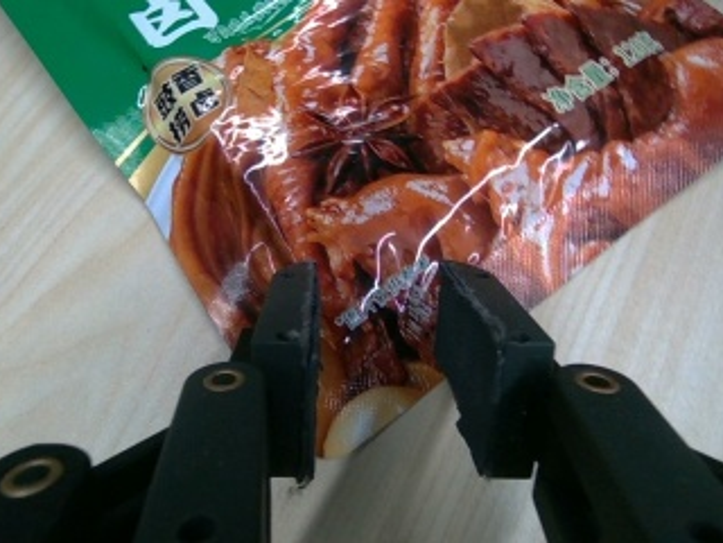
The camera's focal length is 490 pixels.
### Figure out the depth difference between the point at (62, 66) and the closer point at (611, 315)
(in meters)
0.025 m

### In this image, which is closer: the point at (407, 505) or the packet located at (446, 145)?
The point at (407, 505)

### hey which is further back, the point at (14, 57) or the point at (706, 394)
The point at (14, 57)

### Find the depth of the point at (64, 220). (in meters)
0.127 m

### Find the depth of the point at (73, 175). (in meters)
0.132 m

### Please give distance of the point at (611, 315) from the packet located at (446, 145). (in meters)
0.056 m

